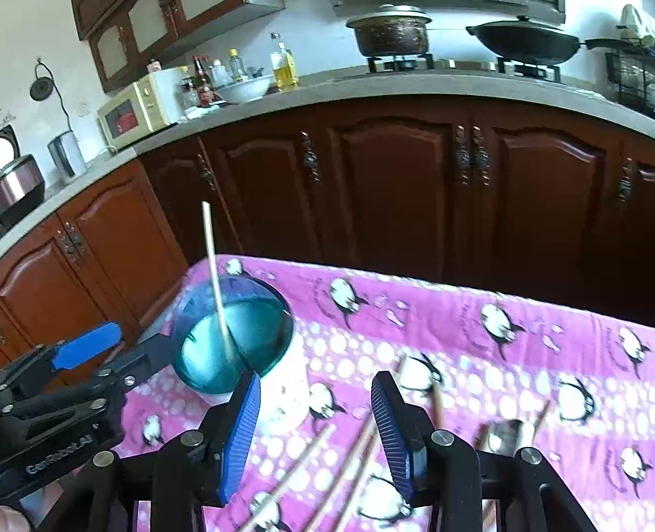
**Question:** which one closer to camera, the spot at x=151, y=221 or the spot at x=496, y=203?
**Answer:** the spot at x=496, y=203

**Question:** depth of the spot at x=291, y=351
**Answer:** 24.6 centimeters

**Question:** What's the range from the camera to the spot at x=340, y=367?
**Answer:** 34.8 centimeters

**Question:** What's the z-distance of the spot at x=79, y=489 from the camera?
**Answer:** 4.2 centimeters

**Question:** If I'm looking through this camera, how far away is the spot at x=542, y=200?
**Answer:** 61.0 centimeters

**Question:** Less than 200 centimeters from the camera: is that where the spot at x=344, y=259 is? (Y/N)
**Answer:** Y

